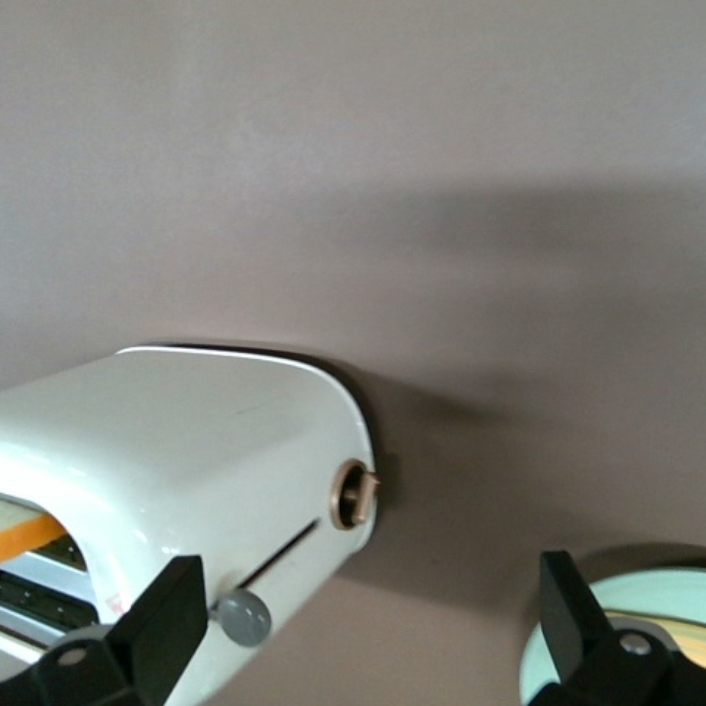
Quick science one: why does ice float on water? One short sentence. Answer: Ice floats because it is less dense than liquid water.
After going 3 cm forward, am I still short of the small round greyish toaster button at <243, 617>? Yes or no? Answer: Yes
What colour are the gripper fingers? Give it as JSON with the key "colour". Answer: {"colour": "black"}
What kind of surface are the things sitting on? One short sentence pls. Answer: They are on a plain, smooth greyish-brown surface.
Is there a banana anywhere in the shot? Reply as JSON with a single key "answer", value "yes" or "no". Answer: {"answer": "no"}
